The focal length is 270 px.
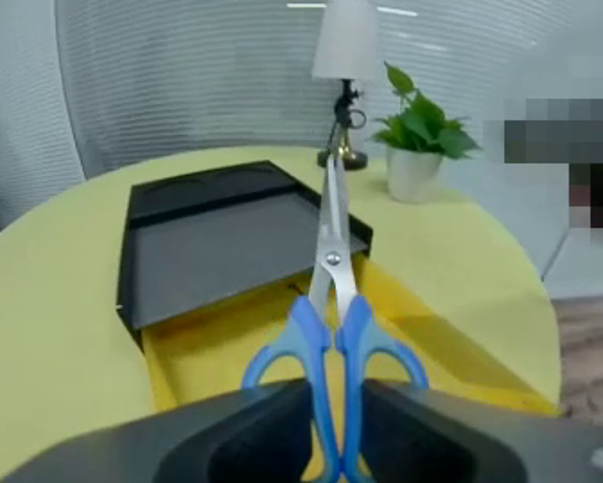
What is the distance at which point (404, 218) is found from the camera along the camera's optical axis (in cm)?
41.9

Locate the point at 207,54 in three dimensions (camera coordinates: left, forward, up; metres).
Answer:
(0.303, 0.737, 0.583)

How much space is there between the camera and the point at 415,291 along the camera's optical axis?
0.907 feet

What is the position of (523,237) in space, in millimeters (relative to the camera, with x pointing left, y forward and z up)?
(-995, 995, 19)

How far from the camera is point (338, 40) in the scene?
18.91 inches

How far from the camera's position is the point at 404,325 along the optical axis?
0.709ft

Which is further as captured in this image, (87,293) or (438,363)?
(87,293)

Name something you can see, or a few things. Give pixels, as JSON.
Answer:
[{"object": "scissors", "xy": [334, 358]}]

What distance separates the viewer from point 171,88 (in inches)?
31.41

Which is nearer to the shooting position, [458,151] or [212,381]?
[212,381]

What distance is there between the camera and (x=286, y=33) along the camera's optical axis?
0.692m

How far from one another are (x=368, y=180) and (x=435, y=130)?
0.185 m

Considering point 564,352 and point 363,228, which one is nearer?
point 363,228

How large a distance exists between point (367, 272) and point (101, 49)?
1.137m

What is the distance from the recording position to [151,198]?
0.303m

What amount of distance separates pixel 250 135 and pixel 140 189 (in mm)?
620

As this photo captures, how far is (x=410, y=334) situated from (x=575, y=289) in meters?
1.804

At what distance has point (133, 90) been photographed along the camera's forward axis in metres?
0.800
